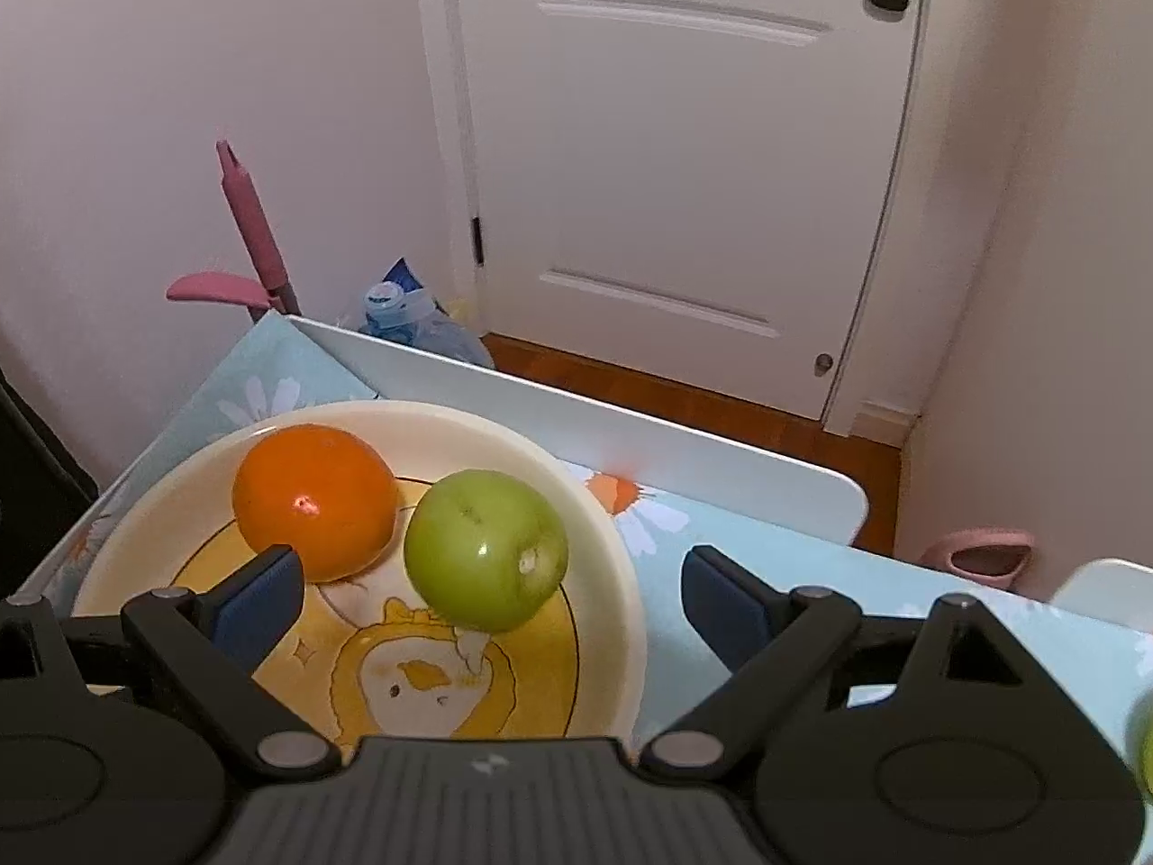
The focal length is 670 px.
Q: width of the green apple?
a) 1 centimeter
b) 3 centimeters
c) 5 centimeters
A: c
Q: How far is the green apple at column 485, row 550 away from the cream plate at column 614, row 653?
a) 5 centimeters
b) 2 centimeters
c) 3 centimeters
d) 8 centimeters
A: a
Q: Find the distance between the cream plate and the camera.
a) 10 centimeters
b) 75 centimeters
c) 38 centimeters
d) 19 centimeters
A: d
